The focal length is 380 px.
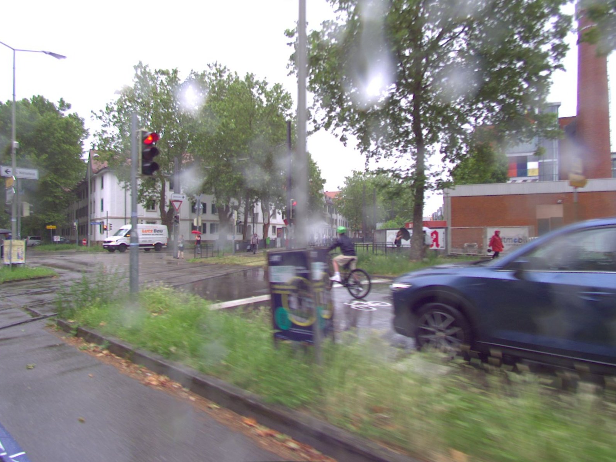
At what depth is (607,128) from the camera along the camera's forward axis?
47.9m

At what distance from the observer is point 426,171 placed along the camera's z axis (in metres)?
14.4

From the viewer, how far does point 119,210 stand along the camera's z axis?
161ft

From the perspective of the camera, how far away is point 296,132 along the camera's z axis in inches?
146

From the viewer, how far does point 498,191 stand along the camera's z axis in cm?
2822

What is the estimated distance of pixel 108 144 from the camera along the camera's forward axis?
38.3 metres

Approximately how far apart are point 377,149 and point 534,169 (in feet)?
126

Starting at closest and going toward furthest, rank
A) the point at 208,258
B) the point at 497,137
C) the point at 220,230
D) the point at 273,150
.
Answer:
the point at 497,137, the point at 208,258, the point at 273,150, the point at 220,230

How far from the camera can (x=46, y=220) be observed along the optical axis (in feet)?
168

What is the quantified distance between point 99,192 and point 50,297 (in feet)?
161

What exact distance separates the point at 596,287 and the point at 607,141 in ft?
185

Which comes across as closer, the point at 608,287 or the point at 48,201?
the point at 608,287

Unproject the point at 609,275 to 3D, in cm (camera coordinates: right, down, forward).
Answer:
(257, 37, 341)

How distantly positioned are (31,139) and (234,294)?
3750 centimetres

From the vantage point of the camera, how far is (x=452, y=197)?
2920 centimetres

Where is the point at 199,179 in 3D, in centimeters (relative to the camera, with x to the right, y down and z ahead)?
(-905, -412, 3150)

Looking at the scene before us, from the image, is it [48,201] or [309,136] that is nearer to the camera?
[309,136]

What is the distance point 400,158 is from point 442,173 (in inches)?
73.5

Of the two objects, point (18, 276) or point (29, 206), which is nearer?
point (18, 276)

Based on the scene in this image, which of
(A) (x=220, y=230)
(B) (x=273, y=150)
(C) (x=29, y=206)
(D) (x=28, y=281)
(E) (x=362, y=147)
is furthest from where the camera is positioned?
(C) (x=29, y=206)

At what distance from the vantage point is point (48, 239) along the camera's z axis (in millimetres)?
51285

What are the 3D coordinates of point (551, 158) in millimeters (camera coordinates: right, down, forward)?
(30326, -8835, 49377)

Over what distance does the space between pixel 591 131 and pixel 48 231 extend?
71106 millimetres
